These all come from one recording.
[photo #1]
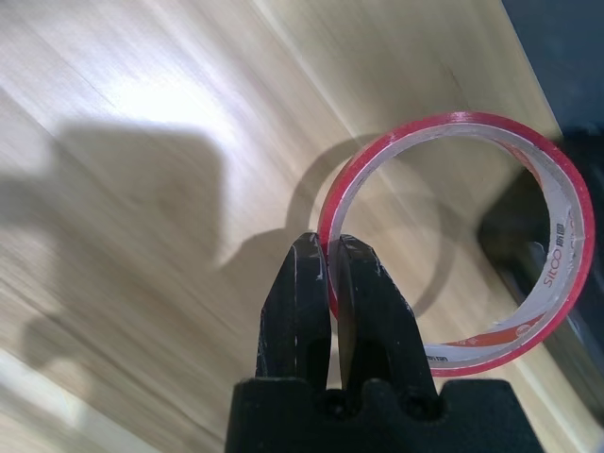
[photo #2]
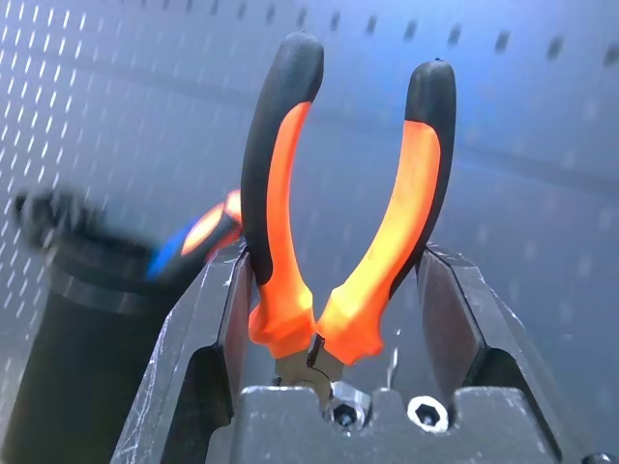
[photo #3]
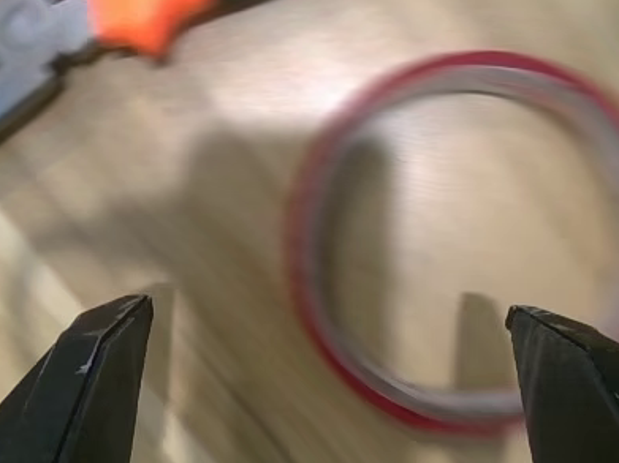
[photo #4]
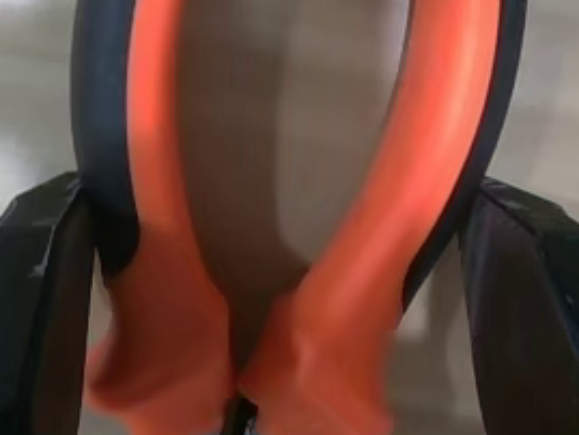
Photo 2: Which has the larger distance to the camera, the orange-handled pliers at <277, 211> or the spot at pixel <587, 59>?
the spot at pixel <587, 59>
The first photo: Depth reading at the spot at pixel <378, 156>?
12.5 cm
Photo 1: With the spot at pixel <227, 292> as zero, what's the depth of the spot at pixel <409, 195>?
2.2 cm
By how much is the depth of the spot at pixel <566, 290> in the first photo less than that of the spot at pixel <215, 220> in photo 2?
9.7 cm
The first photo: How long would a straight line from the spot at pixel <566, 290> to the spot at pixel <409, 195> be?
6.7 cm
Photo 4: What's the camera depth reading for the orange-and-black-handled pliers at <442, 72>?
10.7 cm
